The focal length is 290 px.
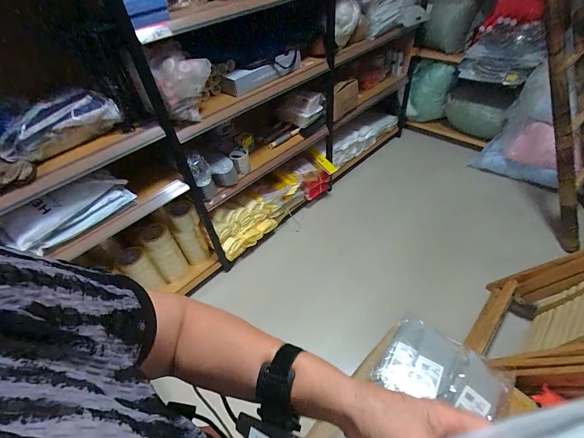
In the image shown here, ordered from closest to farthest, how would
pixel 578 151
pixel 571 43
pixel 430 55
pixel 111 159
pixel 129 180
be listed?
pixel 111 159 < pixel 129 180 < pixel 571 43 < pixel 578 151 < pixel 430 55

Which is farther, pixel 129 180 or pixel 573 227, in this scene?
pixel 573 227

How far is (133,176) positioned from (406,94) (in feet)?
6.21

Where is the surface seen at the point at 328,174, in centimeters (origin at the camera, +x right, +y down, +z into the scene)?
(23.4, -28.6, 187.9)

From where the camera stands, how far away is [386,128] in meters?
2.22

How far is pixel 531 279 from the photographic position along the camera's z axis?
4.016 feet

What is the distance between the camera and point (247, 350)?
0.30m

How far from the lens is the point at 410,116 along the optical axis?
2.22 meters

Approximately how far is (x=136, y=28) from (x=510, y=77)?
1.96 m

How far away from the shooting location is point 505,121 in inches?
74.26

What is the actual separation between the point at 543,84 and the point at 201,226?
1.91 meters

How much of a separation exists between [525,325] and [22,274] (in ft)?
5.38

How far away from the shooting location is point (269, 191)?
1.71 m

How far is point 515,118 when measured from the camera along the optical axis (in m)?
1.78

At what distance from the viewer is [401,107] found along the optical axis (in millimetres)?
2175

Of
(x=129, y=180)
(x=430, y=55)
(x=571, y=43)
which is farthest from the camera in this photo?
(x=430, y=55)

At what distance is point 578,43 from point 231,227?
1824 mm

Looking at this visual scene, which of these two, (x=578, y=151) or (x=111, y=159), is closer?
(x=111, y=159)

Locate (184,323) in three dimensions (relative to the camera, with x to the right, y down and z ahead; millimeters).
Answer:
(-113, 110, 307)

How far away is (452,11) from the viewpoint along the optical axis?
1.67m

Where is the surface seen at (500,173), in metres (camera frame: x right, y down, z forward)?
(1.442, -0.311, 2.029)

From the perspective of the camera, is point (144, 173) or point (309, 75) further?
point (309, 75)

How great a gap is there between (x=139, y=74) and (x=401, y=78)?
169.3 cm
